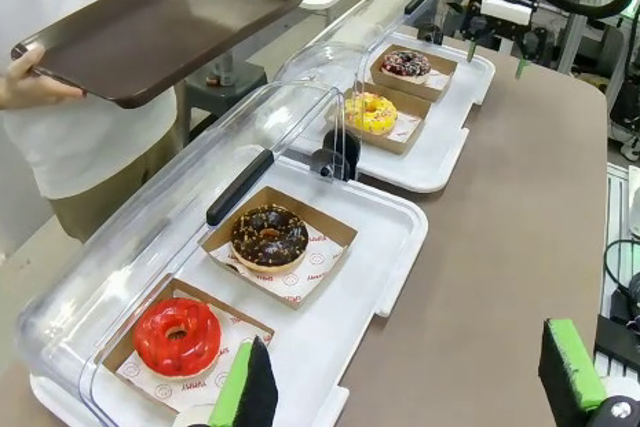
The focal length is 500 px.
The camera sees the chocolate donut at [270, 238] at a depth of 23 in.
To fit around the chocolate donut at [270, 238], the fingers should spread 4 in.
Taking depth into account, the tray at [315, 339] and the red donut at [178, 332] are 6 in apart.
